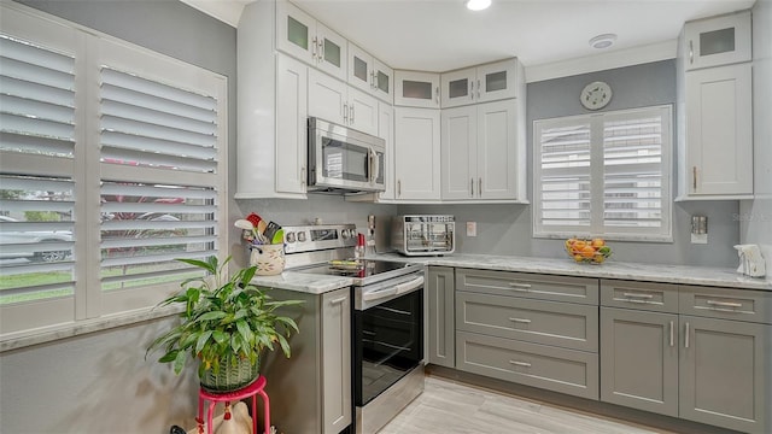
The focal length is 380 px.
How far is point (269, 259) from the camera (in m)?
2.268
